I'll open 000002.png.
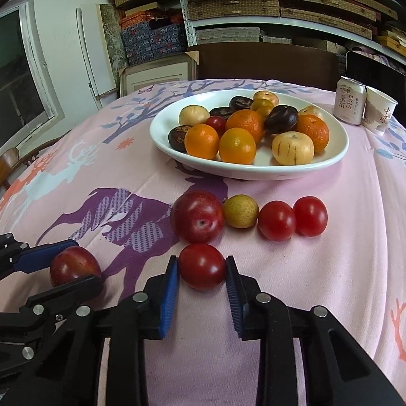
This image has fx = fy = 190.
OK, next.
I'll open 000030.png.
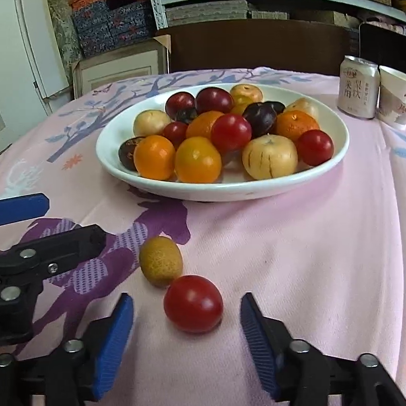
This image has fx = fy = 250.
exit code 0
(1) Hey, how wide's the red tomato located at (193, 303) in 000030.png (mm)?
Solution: 30 millimetres
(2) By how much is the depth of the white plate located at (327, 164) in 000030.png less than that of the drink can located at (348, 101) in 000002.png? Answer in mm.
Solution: 83 millimetres
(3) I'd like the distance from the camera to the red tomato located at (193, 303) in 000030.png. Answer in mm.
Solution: 115 millimetres
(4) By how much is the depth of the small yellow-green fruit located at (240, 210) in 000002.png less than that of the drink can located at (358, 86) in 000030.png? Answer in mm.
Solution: 104 millimetres
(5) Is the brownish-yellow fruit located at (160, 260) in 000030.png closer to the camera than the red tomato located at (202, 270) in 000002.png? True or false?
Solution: false
